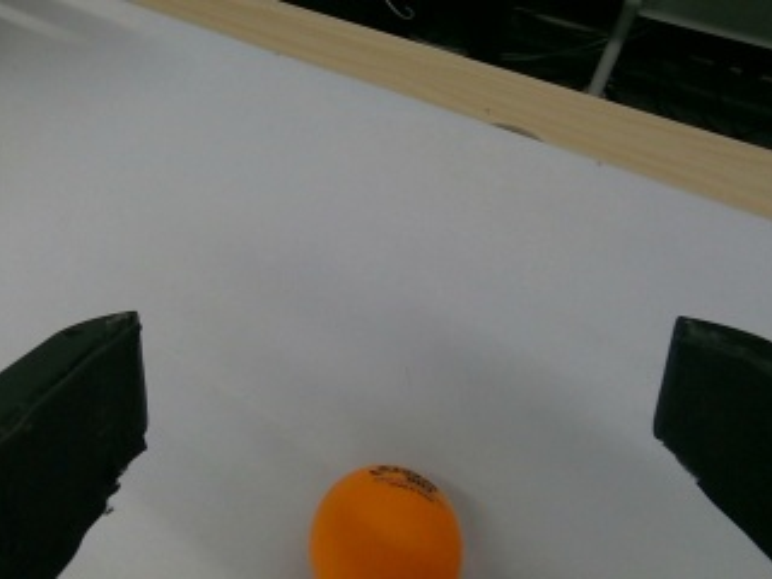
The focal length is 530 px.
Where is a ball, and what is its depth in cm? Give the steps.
Pixel: (387, 529)
Opposite edges: (312, 522), (457, 522)
Size in the image = 457 - 312 = 145 px
Actual size ≈ 3.8 cm
Distance from the camera = focal length × actual size / size in the image = 530 × 3.8 / 145 = 13.9 cm
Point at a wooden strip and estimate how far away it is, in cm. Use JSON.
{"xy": [560, 109], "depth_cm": 31.4}
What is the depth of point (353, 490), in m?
0.136
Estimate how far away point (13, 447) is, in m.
0.050
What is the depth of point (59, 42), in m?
0.328
